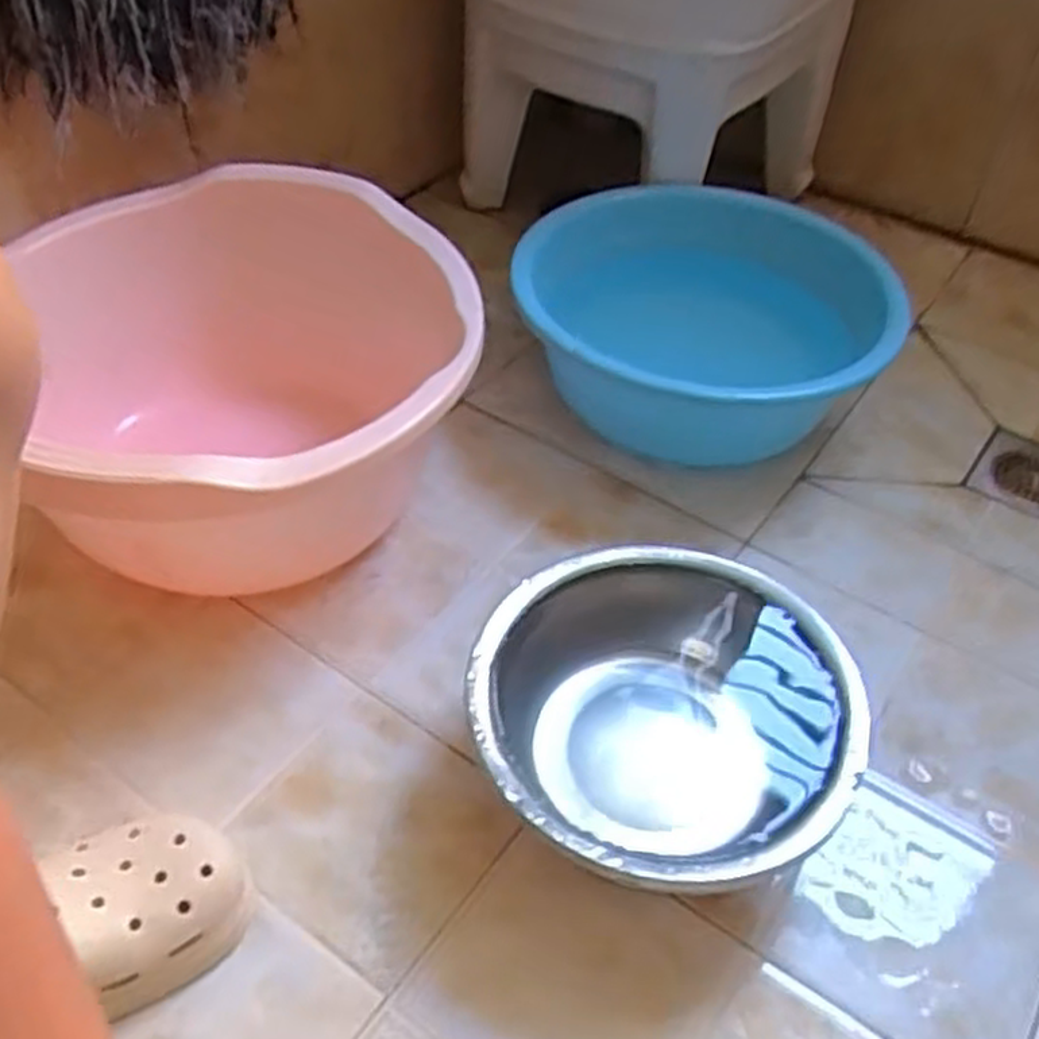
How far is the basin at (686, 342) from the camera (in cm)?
89.1
